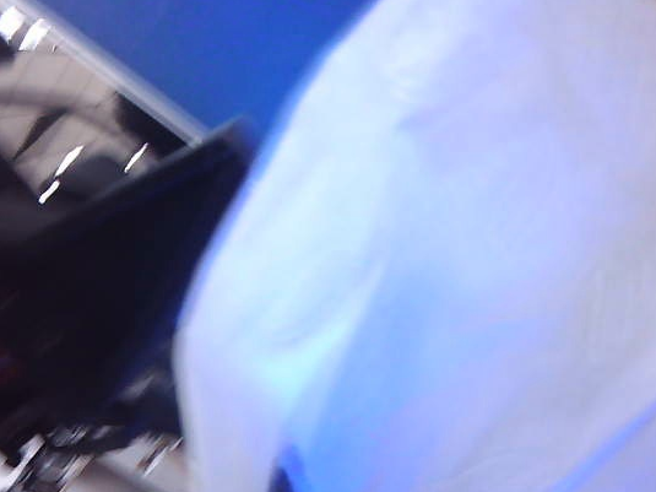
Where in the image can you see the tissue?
(471,274)

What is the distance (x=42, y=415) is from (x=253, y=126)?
1.066 ft

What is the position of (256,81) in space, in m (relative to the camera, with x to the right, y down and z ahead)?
(-0.054, -0.125, 0.427)

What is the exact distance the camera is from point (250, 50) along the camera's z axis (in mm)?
421

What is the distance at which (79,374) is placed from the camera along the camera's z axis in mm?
144

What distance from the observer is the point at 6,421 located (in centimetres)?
14.4

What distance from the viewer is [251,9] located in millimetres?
412

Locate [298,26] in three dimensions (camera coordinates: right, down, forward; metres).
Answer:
(-0.022, -0.161, 0.415)

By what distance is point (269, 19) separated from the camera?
0.414 m

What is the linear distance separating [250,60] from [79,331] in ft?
1.059

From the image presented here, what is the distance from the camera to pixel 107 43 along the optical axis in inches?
16.62

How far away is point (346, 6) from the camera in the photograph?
1.345 feet

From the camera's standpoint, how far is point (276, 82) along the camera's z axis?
0.427 meters
